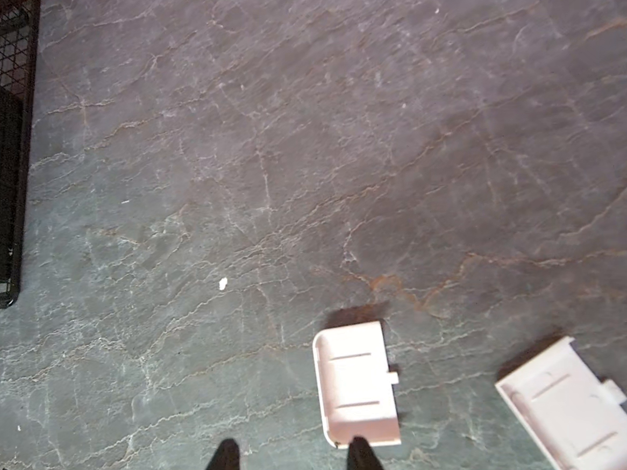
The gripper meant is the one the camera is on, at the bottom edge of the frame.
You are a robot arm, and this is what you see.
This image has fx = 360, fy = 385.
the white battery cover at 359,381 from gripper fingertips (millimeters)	103
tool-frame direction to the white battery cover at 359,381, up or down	down
